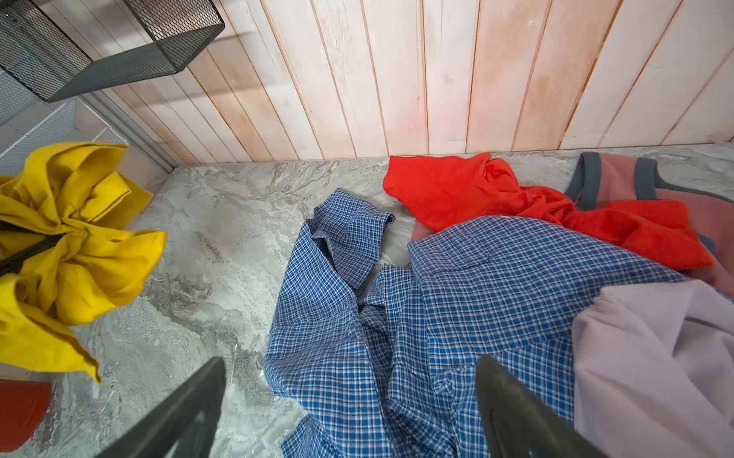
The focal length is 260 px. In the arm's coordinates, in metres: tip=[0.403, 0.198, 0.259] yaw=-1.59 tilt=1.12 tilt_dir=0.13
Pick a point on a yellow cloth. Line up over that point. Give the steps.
Yellow cloth: at (70, 196)
Where the gripper would land: (398, 396)
Offset right in the image ≈ -0.305 m
Offset up in the image ≈ 0.168 m
Image right, in the arm's axes = (cos(yaw), sin(yaw)) = (cos(-1.59), sin(-1.59)) = (-0.019, -1.000)
Image up, in the arm's axes = (-sin(yaw), cos(yaw)) = (1.000, -0.019)
Move = offset right × image right + offset up × image up = -0.305 × (-0.019, -1.000) + 0.168 × (1.000, -0.019) = (0.174, 0.302) m
New position = tip + move = (0.403, 0.198) + (0.174, 0.302) = (0.577, 0.500) m
Length of the move = √(0.174² + 0.302²) = 0.349 m
Lined up before the move (within 0.02 m)? 0.349 ≥ 0.02, so no
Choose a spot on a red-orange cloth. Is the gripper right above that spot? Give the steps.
Red-orange cloth: at (452, 189)
Where the gripper would land: (398, 396)
Offset right in the image ≈ 0.096 m
Offset up in the image ≈ 0.250 m
Image right, in the arm's axes = (cos(yaw), sin(yaw)) = (cos(-1.59), sin(-1.59)) = (-0.019, -1.000)
Image up, in the arm's axes = (-sin(yaw), cos(yaw)) = (1.000, -0.019)
Move = offset right × image right + offset up × image up = 0.096 × (-0.019, -1.000) + 0.250 × (1.000, -0.019) = (0.248, -0.101) m
New position = tip + move = (0.403, 0.198) + (0.248, -0.101) = (0.651, 0.097) m
Length of the move = √(0.248² + (-0.101)²) = 0.268 m
Lined up (within 0.02 m)? 0.268 ≥ 0.02, so no
